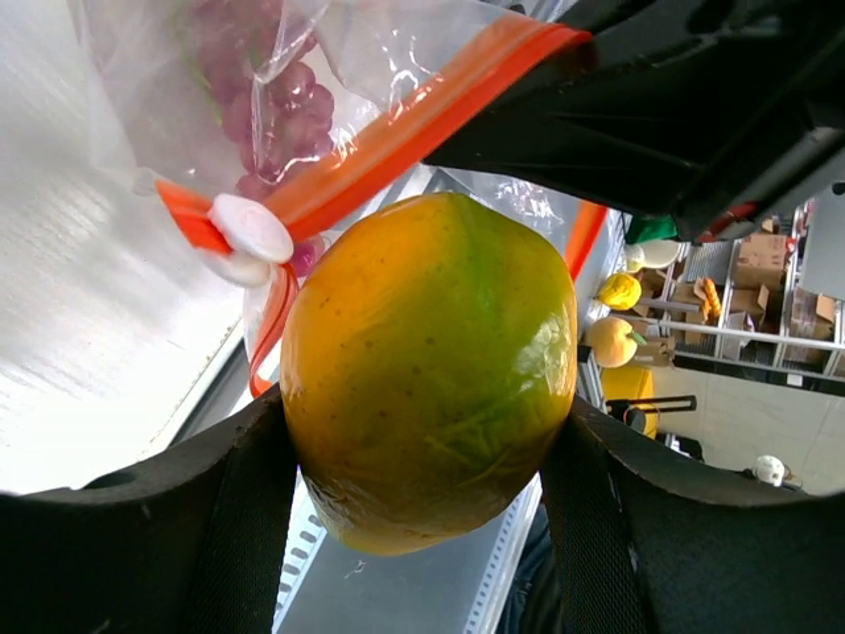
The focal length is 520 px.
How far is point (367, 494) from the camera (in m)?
0.094
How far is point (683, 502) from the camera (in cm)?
6.0
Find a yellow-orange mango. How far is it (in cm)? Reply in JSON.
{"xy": [429, 370], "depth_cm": 8.5}
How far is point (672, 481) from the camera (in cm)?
7.2
